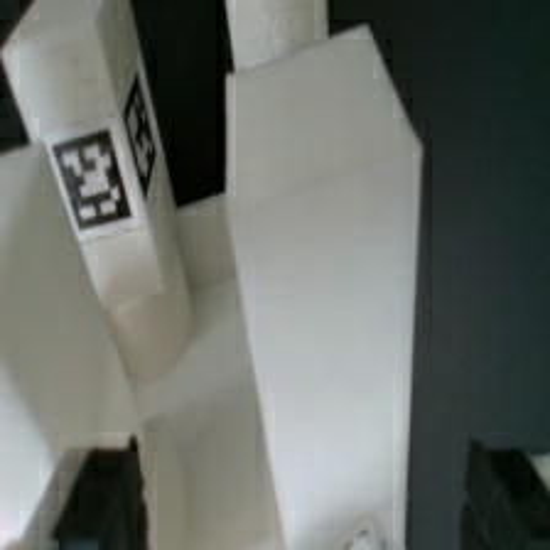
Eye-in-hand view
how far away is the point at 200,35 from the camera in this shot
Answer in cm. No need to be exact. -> About 17 cm from the camera.
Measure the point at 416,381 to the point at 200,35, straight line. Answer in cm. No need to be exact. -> I'd say 15 cm.
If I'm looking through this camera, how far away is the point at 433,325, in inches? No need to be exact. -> Roughly 8 in.
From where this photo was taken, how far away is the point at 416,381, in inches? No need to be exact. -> Estimated at 8 in.
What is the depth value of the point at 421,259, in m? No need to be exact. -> Depth: 0.20 m.
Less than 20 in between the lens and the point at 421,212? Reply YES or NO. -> YES
